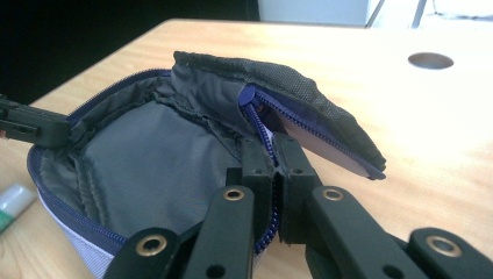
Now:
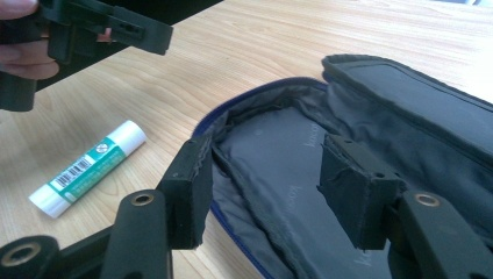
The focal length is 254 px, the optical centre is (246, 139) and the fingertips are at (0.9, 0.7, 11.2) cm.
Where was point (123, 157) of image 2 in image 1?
[10, 220]
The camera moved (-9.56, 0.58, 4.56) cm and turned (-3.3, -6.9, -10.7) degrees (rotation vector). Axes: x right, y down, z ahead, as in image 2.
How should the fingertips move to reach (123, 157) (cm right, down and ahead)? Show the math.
Same point in image 1: (10, 220)
Lens distortion: small
With the camera's turn undone = (10, 220) rotated by (3.3, 6.9, 10.7) degrees = (55, 160)
Shift in x = 55 - 123 = -68 px
Pixels from centre = 55 - 246 = -191 px
Depth = (focal length * move right - pixels from centre * move ahead) / shift = (254 * (-9.56) - (-191) * 4.56) / (-68) = (-2428.24 - (-870.96)) / (-68) = -1557.28 / (-68) = 22.9 cm
Right of the camera = (x - centre x) * depth / focal length = (123 - 246) * 22.9 / 254 = -11.1 cm
Down from the camera = (y - centre y) * depth / focal length = (157 - 139) * 22.9 / 254 = 1.6 cm
Offset = (right, down, depth) - fingertips = (-11.1, 1.6, 22.9) - (0.9, 0.7, 11.2) = (-12.0, 0.9, 11.7) cm
Between the fingers? no
